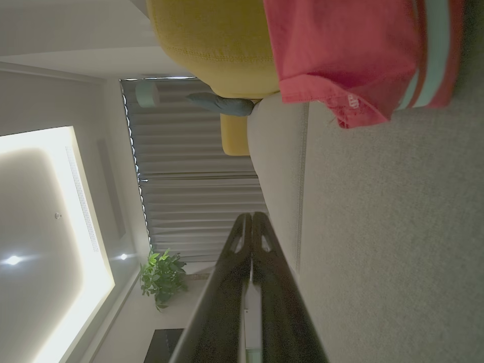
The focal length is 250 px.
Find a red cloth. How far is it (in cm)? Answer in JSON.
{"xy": [345, 40], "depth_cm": 12.8}
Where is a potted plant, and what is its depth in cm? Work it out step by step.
Location: (162, 273)
Edge pixels: (142, 292), (180, 260)
Size in the image = √((180 − 142)² + (292 − 260)²) = 50 px
True size ≈ 74.1 cm
Distance from the camera = focal length × true size ÷ size in the image = 250 × 74.1 ÷ 50 = 370.5 cm
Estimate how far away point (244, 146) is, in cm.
291.0
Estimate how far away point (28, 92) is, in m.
2.22
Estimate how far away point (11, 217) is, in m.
2.00
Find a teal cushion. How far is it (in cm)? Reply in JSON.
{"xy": [230, 106], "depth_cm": 181.5}
